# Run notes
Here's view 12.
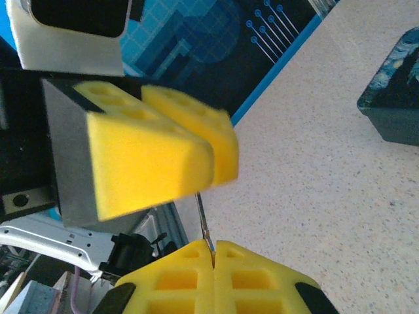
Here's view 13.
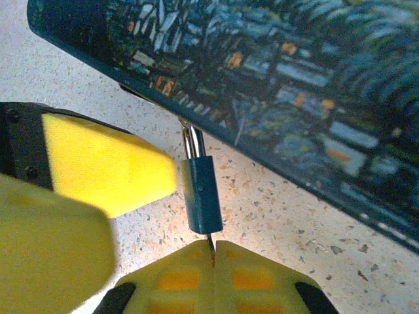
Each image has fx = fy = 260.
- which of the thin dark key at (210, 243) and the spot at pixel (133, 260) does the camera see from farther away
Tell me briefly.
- My answer is the spot at pixel (133, 260).
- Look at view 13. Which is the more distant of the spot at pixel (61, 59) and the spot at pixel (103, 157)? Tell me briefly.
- The more distant is the spot at pixel (61, 59).
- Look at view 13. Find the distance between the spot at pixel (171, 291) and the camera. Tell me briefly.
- 0.060 m.
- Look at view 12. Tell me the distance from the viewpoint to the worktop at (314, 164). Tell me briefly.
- Somewhere near 0.417 m.
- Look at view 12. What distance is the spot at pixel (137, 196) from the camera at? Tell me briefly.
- I'd estimate 0.078 m.
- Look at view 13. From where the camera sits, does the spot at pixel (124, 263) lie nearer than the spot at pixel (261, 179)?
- no
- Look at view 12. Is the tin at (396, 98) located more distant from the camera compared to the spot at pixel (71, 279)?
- no
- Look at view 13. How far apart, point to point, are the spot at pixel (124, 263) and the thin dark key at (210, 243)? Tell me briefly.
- I'd say 0.115 m.
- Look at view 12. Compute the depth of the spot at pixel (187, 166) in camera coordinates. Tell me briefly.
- About 0.077 m.
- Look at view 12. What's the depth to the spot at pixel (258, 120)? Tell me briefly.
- It's roughly 0.632 m from the lens.
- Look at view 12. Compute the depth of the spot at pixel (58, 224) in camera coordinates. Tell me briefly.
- Estimated at 0.409 m.
